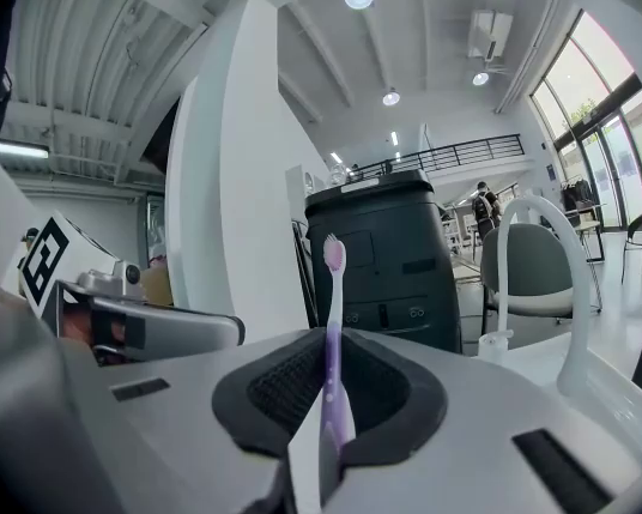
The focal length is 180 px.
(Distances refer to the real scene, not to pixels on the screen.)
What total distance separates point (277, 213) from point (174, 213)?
3.281 feet

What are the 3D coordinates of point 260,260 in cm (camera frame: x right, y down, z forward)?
(-14.0, 1.0, 41.2)

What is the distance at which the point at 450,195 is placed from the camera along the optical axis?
521.1 centimetres

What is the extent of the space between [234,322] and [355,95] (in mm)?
6843

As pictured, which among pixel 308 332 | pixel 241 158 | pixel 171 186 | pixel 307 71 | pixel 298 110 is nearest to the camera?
pixel 308 332

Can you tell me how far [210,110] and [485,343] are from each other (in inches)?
31.86

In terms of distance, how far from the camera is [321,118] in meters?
5.42

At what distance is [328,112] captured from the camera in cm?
518.8

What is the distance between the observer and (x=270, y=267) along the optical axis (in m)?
0.44

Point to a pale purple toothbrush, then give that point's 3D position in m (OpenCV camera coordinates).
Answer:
(332, 327), at (0.007, 0.044, 0.111)

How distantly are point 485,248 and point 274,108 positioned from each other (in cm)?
96.5

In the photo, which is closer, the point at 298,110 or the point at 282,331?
the point at 282,331

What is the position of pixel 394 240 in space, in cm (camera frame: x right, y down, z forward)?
(24.8, -5.4, 57.8)

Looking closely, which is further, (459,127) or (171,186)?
(459,127)

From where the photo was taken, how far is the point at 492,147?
3668mm

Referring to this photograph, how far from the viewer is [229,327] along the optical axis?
11.5 cm

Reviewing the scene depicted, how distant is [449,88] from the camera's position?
3417 mm

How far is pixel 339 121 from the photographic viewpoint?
17.717ft
